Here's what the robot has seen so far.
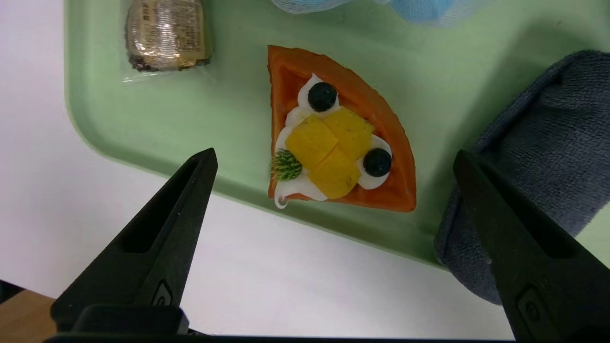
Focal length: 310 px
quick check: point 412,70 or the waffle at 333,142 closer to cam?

the waffle at 333,142

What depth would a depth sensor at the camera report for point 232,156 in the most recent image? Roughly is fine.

0.20 m

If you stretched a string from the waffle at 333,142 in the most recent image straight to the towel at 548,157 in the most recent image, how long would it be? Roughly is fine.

0.09 m

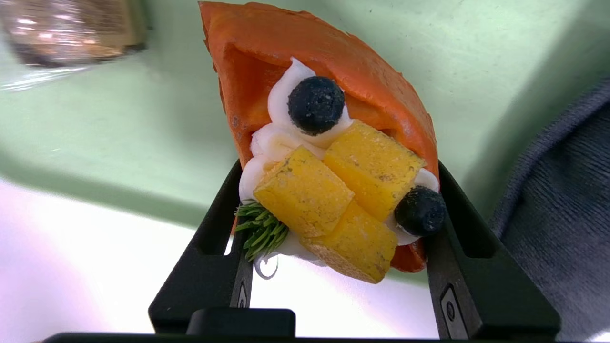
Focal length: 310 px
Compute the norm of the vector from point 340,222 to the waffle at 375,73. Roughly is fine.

0.04 m

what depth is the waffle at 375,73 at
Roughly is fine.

0.09 m

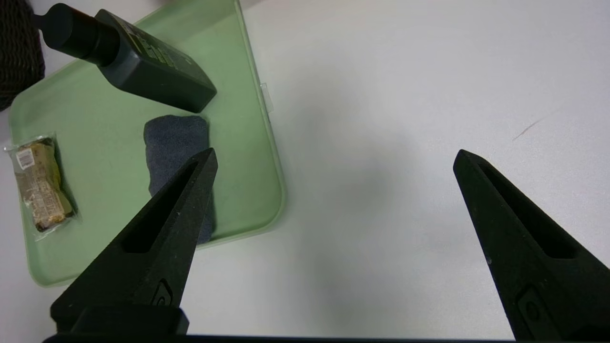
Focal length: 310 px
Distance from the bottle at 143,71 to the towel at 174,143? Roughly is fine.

0.07 m

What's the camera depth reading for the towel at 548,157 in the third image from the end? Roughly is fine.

0.13 m

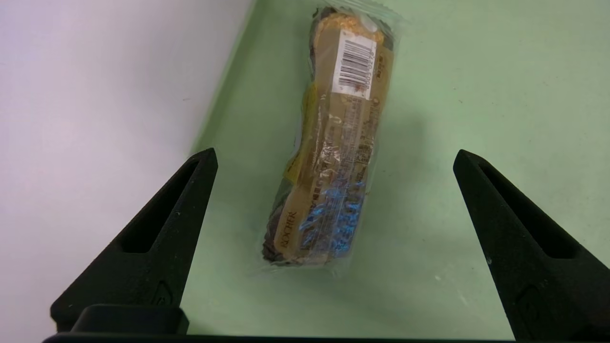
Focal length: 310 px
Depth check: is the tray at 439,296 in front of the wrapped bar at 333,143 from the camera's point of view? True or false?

false

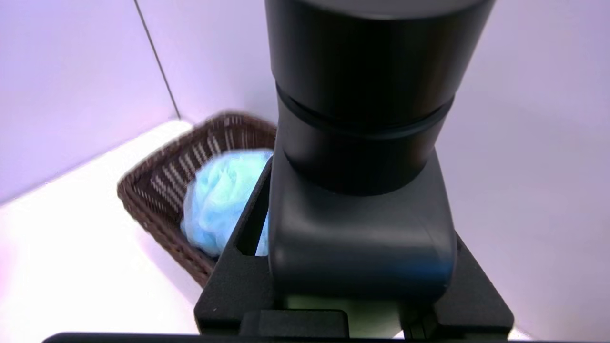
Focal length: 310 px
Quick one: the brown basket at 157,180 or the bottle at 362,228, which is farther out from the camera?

the brown basket

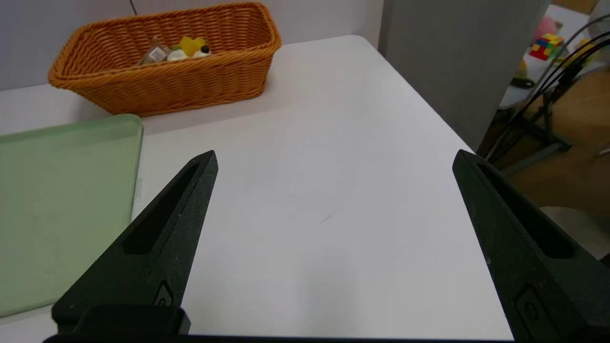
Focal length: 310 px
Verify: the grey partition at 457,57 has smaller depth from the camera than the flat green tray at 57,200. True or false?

false

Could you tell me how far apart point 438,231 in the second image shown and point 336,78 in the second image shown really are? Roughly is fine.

0.05 m

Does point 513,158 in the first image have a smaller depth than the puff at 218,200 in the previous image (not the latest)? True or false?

true

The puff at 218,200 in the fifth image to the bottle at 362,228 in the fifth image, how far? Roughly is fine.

0.27 m

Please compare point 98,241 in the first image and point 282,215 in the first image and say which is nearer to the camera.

point 282,215 in the first image

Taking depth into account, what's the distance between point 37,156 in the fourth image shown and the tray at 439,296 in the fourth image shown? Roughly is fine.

0.24 m

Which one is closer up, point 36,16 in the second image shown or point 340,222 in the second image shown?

point 340,222 in the second image shown

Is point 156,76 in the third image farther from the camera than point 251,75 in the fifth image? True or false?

false

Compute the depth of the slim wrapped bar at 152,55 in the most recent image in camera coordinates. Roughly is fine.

0.46 m

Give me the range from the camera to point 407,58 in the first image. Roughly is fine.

0.17 m

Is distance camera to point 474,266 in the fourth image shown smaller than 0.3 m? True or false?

true

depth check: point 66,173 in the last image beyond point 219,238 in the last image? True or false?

true

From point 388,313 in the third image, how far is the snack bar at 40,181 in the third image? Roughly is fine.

0.42 m

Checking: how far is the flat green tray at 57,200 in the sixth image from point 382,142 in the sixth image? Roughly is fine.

0.38 m

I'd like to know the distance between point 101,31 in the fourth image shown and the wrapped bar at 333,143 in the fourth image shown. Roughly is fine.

0.15 m

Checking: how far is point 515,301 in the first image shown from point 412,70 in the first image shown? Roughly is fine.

0.13 m

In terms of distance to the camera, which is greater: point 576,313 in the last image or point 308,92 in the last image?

point 308,92 in the last image

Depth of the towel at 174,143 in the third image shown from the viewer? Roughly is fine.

0.29 m

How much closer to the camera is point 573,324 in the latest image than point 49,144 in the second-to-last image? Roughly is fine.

0.44 m

